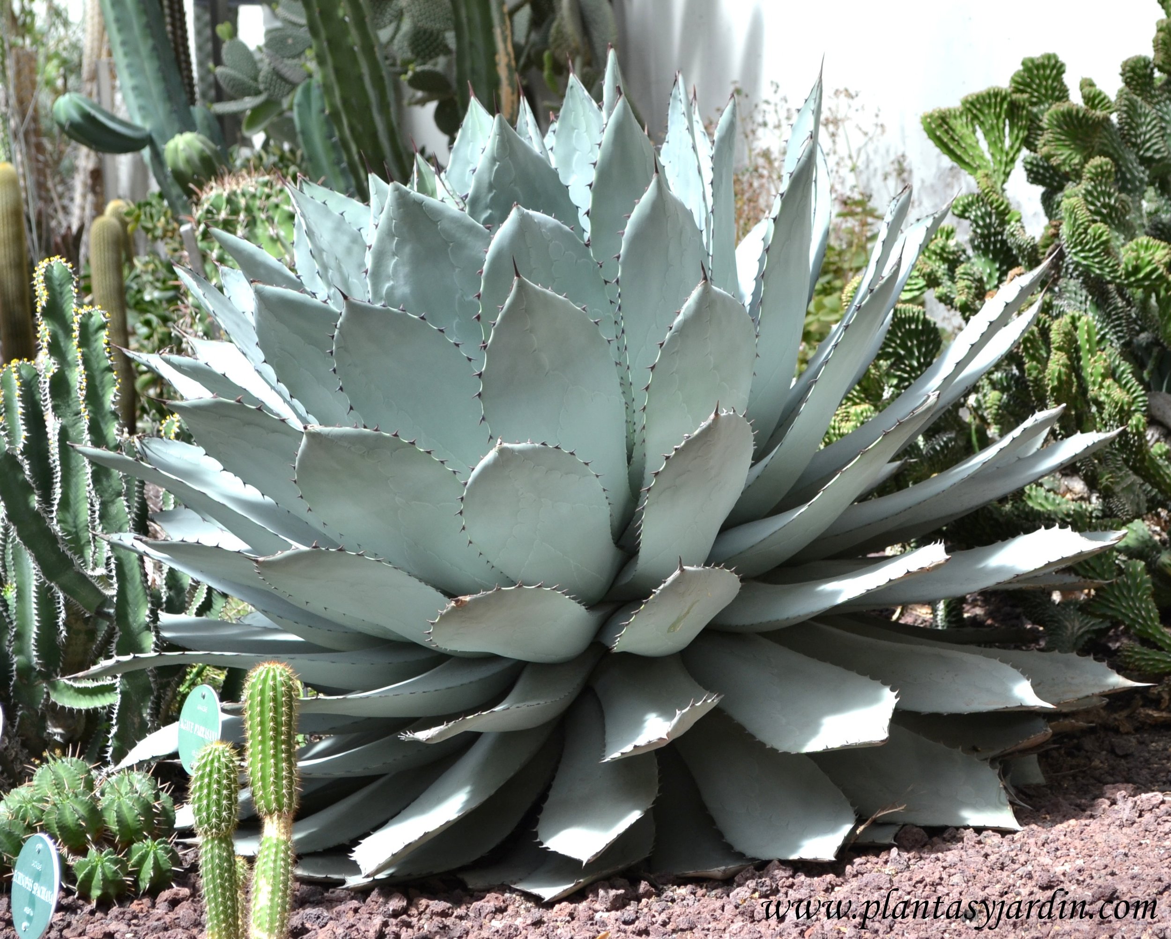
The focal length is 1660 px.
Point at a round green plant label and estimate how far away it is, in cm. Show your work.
Position in the image: (35, 886)
Endpoints: (28, 938), (42, 835)
Size in pixels = sqrt((42 - 28)^2 + (938 - 835)^2) = 104 px
Actual size: about 8.0 cm
Depth = focal length * actual size / size in pixels = 1660 * 8.0 / 104 = 127.7 cm
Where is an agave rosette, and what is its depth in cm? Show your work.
Position in the image: (593, 519)
Endpoints: (143, 357), (1113, 687)
Size in pixels = sqrt((1113 - 143)^2 + (687 - 357)^2) = 1025 px
Actual size: about 84.7 cm
Depth = focal length * actual size / size in pixels = 1660 * 84.7 / 1025 = 137.2 cm
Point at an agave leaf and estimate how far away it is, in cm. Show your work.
Position in the image: (305, 664)
Endpoints: (80, 674), (434, 664)
Size in pixels = sqrt((434 - 80)^2 + (674 - 664)^2) = 354 px
Actual size: about 30.3 cm
Depth = focal length * actual size / size in pixels = 1660 * 30.3 / 354 = 142.1 cm
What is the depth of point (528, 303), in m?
1.25
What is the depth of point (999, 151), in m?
1.86
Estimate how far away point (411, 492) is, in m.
1.30
